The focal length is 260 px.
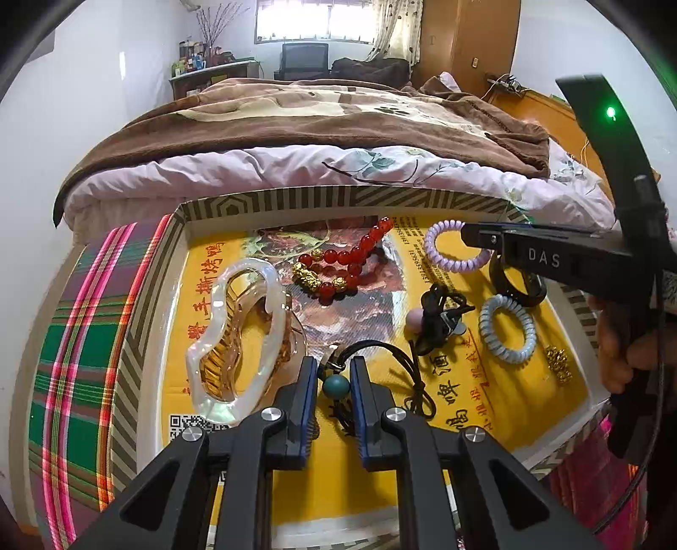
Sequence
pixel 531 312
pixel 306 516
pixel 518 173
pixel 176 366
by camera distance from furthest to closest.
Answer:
pixel 518 173
pixel 531 312
pixel 176 366
pixel 306 516

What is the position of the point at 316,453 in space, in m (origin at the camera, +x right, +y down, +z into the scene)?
(-0.010, 0.076, 0.110)

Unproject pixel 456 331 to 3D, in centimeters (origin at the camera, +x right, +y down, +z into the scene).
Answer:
(7.0, 2.1, 14.0)

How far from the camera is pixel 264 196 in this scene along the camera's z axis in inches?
7.62

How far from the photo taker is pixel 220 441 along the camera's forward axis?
2.62 inches

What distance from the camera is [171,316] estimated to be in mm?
153

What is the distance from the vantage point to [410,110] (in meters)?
0.86

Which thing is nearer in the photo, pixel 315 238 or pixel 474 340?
pixel 474 340

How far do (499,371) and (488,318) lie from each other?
0.04 m

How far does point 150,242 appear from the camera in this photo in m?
0.20

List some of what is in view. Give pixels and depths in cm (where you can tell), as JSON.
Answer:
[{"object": "black cord necklace", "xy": [406, 360]}, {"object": "black band", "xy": [518, 292]}, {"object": "shallow yellow-lined box tray", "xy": [271, 206], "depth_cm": 20.1}, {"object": "red bead bracelet", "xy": [343, 267]}, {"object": "teal bead", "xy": [337, 386], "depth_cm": 11.6}, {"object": "pale blue coil tie", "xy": [506, 328]}]

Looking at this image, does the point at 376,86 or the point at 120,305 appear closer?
the point at 120,305

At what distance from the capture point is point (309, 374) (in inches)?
3.96

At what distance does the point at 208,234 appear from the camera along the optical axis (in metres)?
0.20

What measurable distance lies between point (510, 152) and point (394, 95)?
2.898 feet

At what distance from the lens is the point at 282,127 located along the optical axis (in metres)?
0.52

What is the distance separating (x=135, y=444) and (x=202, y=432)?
0.243 feet

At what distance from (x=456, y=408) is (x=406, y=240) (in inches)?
5.50
